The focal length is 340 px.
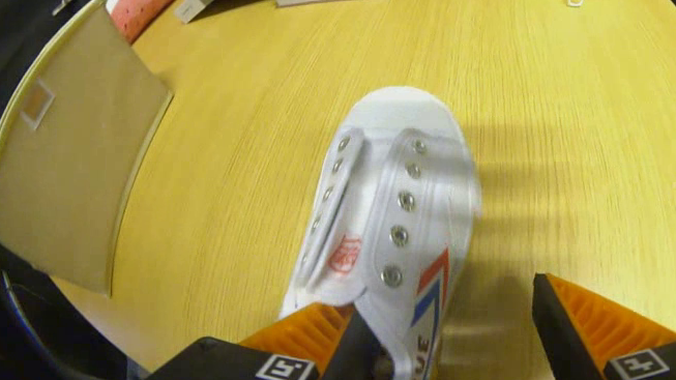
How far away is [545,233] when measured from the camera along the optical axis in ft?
0.56

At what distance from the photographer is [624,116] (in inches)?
6.87

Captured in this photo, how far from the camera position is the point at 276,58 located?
13.73 inches

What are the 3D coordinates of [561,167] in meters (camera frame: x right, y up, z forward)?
(0.141, 0.014, 0.182)

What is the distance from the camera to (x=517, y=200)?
186 millimetres

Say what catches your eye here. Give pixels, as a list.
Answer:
- tan box lid [71,157]
- white shoe [398,199]

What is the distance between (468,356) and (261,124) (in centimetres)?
26.3

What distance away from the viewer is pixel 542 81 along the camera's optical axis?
215 mm

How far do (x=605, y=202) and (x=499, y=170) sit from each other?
7.4 cm

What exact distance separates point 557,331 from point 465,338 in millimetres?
80

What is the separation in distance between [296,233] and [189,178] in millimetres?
142

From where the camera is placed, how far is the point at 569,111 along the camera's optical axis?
196mm

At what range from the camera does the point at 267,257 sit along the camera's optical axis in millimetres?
238

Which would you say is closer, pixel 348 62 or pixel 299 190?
pixel 299 190

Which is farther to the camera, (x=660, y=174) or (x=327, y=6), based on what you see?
(x=327, y=6)

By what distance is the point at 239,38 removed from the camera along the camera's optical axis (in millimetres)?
405

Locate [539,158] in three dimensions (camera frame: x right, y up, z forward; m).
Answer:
(0.129, 0.021, 0.191)

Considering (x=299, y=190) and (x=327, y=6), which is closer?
(x=299, y=190)
